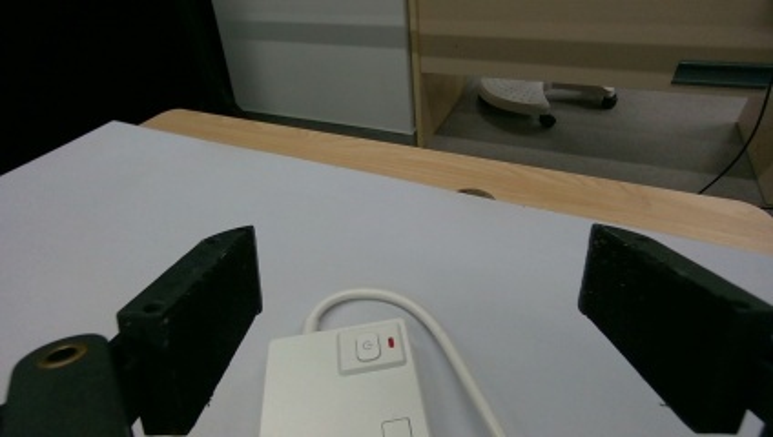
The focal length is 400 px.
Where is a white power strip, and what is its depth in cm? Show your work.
Pixel: (341, 392)
Edges: (267, 377), (416, 377)
Apparent size = 416 - 267 = 149 px
Real size: about 8.5 cm
Depth = focal length * real size / apparent size = 400 * 8.5 / 149 = 22.8 cm
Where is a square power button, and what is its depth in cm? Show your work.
Pixel: (371, 345)
Edges: (340, 352), (403, 342)
Apparent size = sqrt((403 - 340)^2 + (352 - 342)^2) = 64 px
Real size: about 3.7 cm
Depth = focal length * real size / apparent size = 400 * 3.7 / 64 = 23.1 cm
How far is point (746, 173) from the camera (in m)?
1.369
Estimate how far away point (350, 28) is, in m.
1.478
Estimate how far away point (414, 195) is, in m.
0.389
